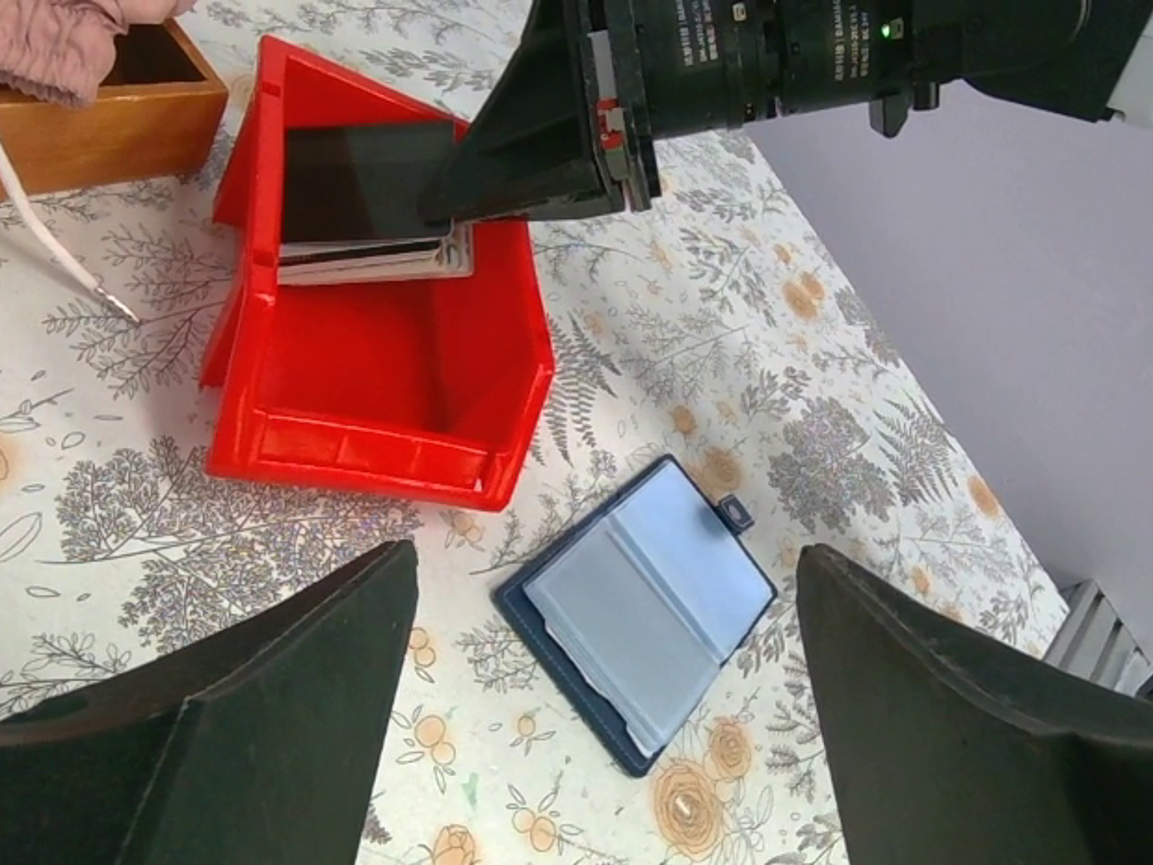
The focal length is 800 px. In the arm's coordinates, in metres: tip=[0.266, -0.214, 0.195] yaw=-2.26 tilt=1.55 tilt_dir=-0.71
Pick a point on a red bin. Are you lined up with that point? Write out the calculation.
Red bin: at (382, 376)
Where the gripper would land, going straight down: (299, 789)
Error right in the picture ≈ -0.008 m (measured parallel to the ground, though from here the point appears right of the landing spot)
Error up in the picture ≈ 0.181 m
Picture right, in the arm's axes = (cos(yaw), sin(yaw)) = (cos(-2.26), sin(-2.26)) = (-0.636, -0.772)
Picture up, in the arm's axes = (-sin(yaw), cos(yaw)) = (0.772, -0.636)
Move = error right × picture right + error up × picture up = -0.008 × (-0.636, -0.772) + 0.181 × (0.772, -0.636) = (0.145, -0.109) m
New position = tip + move = (0.266, -0.214) + (0.145, -0.109) = (0.411, -0.323) m
Length of the move = √(0.145² + (-0.109)²) = 0.181 m
Lined up (within 0.02 m)? 0.181 ≥ 0.02, so no
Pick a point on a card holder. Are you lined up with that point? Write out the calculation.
Card holder: at (635, 605)
Where the gripper would land, going straight down: (299, 789)
Error right in the picture ≈ 0.132 m
Error up in the picture ≈ 0.102 m
Picture right, in the arm's axes = (cos(yaw), sin(yaw)) = (cos(-2.26), sin(-2.26)) = (-0.636, -0.772)
Picture up, in the arm's axes = (-sin(yaw), cos(yaw)) = (0.772, -0.636)
Move = error right × picture right + error up × picture up = 0.132 × (-0.636, -0.772) + 0.102 × (0.772, -0.636) = (-0.005, -0.167) m
New position = tip + move = (0.266, -0.214) + (-0.005, -0.167) = (0.261, -0.381) m
Length of the move = √((-0.005)² + (-0.167)²) = 0.167 m
Lined up (within 0.02 m)? 0.167 ≥ 0.02, so no
